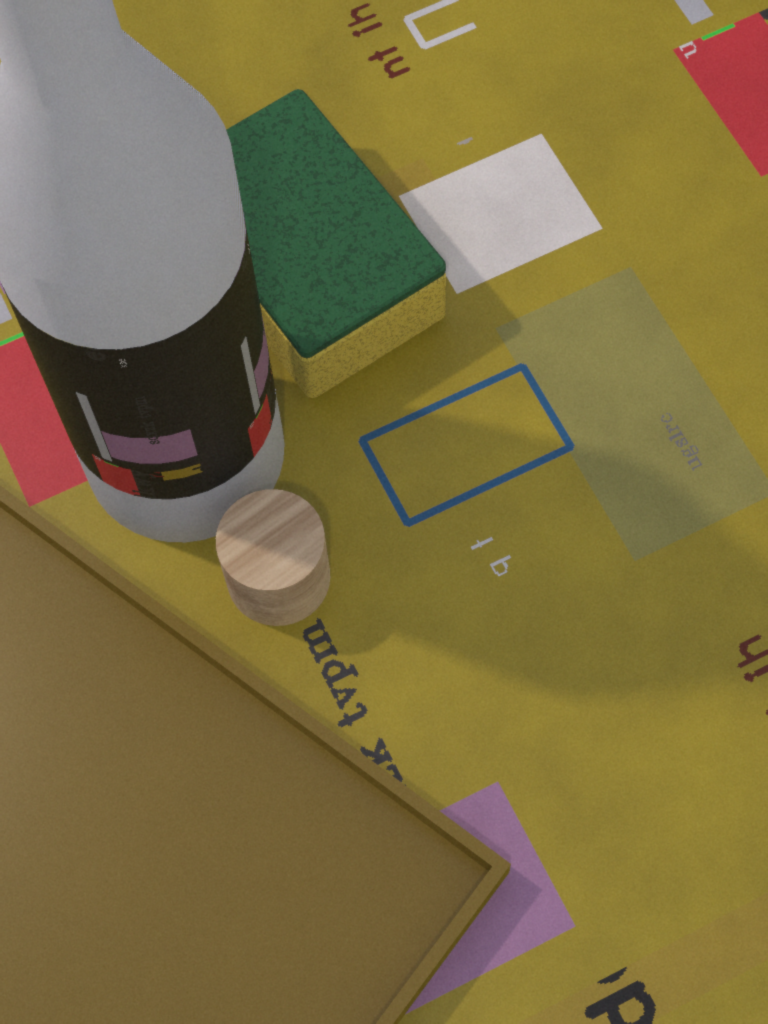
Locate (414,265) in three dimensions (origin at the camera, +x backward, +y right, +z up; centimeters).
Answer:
(-65.8, 1.1, 9.2)

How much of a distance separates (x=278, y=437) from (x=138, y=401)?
10.6 cm

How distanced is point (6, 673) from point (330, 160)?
0.228 metres

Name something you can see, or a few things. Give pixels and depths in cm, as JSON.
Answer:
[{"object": "sponge", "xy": [328, 247], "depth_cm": 66.2}]

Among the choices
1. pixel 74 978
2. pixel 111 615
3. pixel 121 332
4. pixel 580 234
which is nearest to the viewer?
pixel 121 332

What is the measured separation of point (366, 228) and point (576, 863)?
245mm

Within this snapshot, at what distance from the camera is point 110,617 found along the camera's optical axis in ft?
2.116

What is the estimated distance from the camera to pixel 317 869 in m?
0.607

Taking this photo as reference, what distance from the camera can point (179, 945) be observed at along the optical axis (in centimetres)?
59.8

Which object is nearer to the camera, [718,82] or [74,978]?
[74,978]

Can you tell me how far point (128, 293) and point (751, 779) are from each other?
0.922 ft

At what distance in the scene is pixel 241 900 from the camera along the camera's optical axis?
603 millimetres

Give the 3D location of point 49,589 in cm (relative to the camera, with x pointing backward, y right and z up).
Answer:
(-65.0, -12.3, -2.8)

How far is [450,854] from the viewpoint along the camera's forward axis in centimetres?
60.7

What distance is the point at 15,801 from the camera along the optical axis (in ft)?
2.030

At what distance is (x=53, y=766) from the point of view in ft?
2.046

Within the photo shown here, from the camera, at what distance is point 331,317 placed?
2.134 feet

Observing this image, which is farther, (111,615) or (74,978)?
(111,615)
